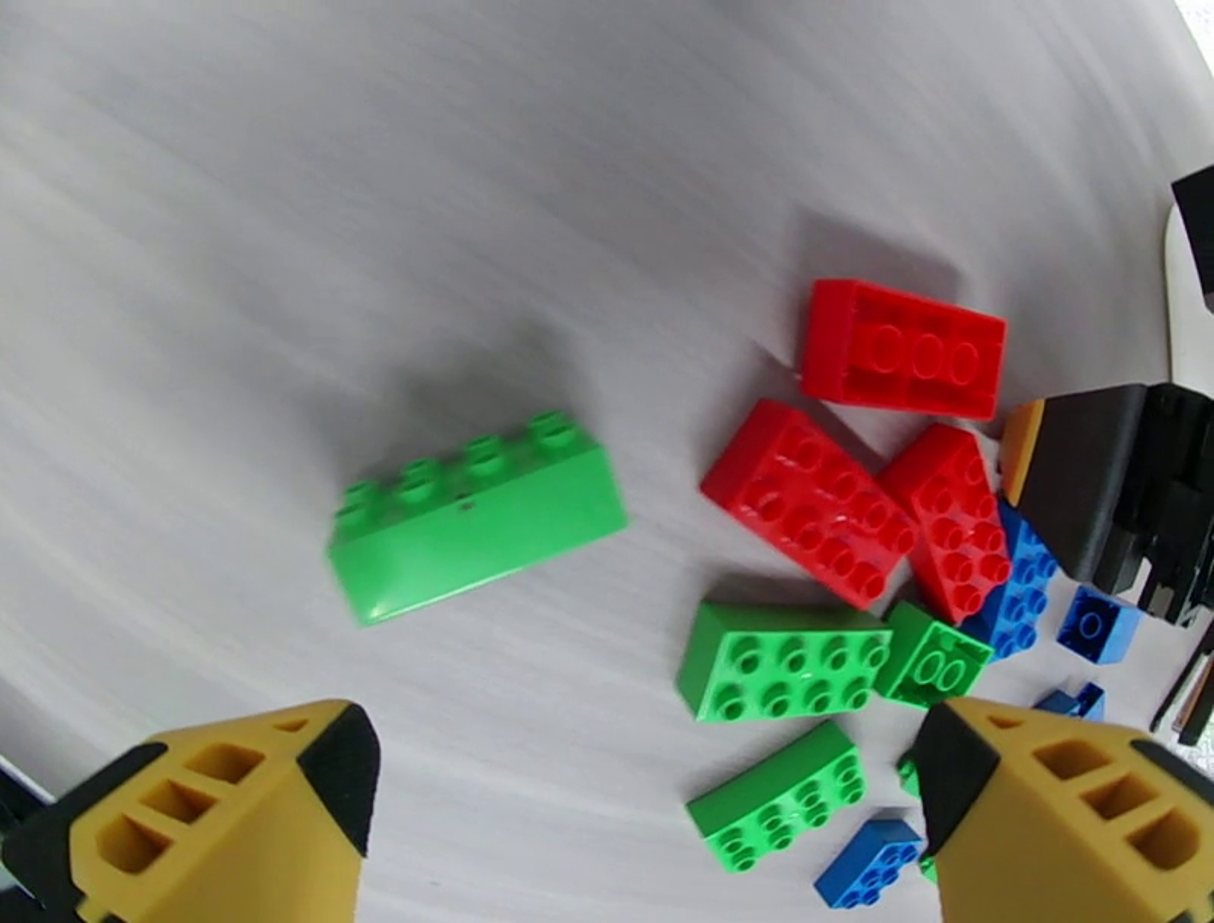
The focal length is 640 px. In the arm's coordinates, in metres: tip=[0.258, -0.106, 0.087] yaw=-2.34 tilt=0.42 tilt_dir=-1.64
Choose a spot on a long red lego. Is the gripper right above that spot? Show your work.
Long red lego: pixel (782, 478)
Spot straight below the gripper: (535, 568)
Offset right in the picture ≈ 0.061 m
Offset up in the picture ≈ 0.025 m
Picture right, in the arm's axes = (cos(yaw), sin(yaw)) = (cos(-2.34), sin(-2.34)) = (-0.696, -0.718)
Picture up, in the arm's axes = (-sin(yaw), cos(yaw)) = (0.718, -0.696)
Move = offset right × picture right + offset up × picture up = 0.061 × (-0.696, -0.718) + 0.025 × (0.718, -0.696) = (-0.025, -0.061) m
Goal = tip + move = (0.258, -0.106) + (-0.025, -0.061) = (0.233, -0.167) m
Distance to move = √((-0.025)² + (-0.061)²) = 0.066 m
Lined up (within 0.02 m)? 0.066 ≥ 0.02, so no
